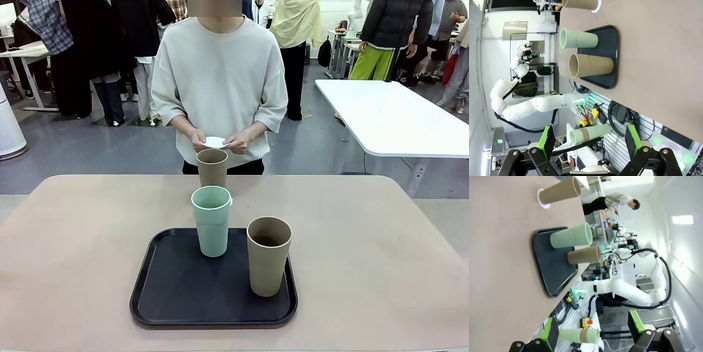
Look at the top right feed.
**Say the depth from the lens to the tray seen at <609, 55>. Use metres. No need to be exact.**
I'd estimate 0.52 m.

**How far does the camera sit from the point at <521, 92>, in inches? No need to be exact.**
About 147 in from the camera.

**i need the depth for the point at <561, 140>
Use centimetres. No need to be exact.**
Roughly 354 cm from the viewpoint.

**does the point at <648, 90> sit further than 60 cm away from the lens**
Nope

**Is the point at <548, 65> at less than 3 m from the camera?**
Nope

